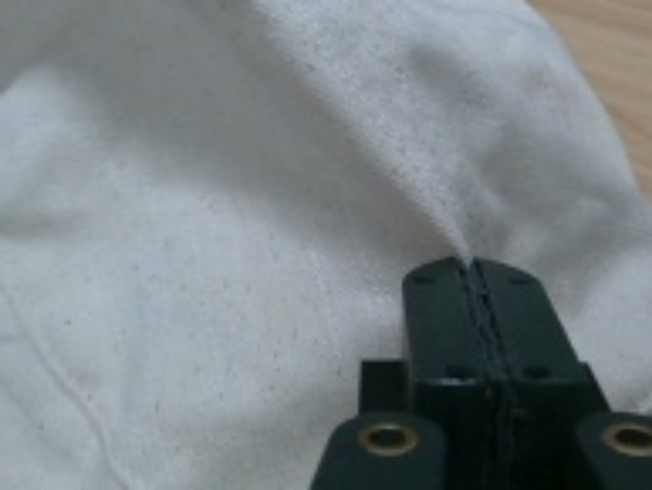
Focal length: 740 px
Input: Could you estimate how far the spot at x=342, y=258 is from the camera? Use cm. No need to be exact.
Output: 15 cm.
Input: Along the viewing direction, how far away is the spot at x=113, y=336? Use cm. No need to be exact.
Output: 17 cm.
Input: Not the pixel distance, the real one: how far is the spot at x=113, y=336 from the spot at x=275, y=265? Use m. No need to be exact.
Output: 0.04 m.
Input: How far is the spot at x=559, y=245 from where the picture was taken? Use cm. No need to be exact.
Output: 16 cm.
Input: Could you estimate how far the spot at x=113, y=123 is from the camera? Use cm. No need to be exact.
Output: 18 cm.
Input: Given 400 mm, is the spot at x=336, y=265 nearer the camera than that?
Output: Yes.
